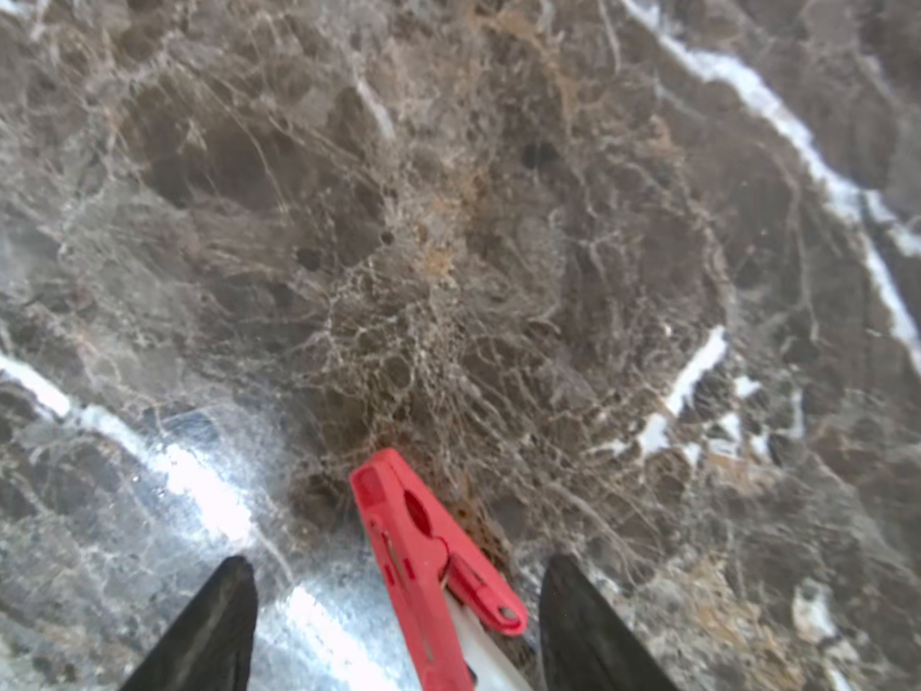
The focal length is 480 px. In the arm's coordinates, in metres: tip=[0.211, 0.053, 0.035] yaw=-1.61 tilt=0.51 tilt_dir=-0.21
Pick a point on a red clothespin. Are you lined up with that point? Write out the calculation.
Red clothespin: at (430, 577)
Spot straight below the gripper: (389, 554)
Offset right in the image ≈ 0.008 m
Offset up in the image ≈ -0.004 m
Image right, in the arm's axes = (cos(yaw), sin(yaw)) = (cos(-1.61), sin(-1.61)) = (-0.039, -0.999)
Image up, in the arm's axes = (-sin(yaw), cos(yaw)) = (0.999, -0.039)
Move = offset right * image right + offset up * image up = 0.008 * (-0.039, -0.999) + (-0.004) * (0.999, -0.039) = (-0.004, -0.008) m
New position = tip + move = (0.211, 0.053) + (-0.004, -0.008) = (0.207, 0.045) m
Length of the move = sqrt((-0.004)^2 + (-0.008)^2) = 0.009 m
Lined up (within 0.02 m)? 0.009 < 0.02, so yes
